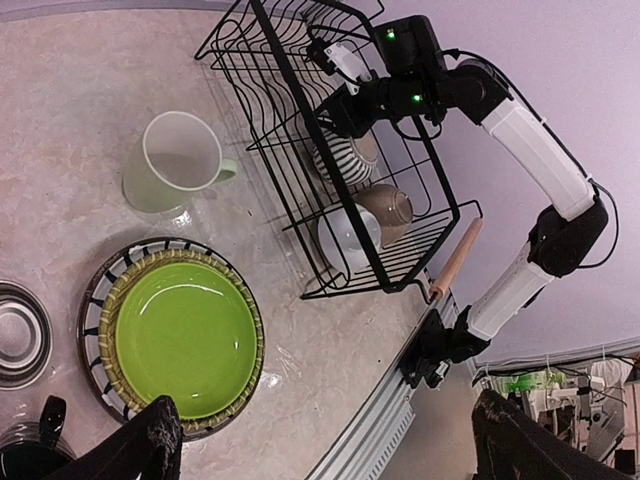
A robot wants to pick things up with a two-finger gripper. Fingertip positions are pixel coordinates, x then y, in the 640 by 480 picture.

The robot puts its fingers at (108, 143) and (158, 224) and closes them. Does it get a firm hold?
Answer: No

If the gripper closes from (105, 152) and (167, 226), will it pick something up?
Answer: No

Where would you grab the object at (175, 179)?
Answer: [[140, 131], [204, 192]]

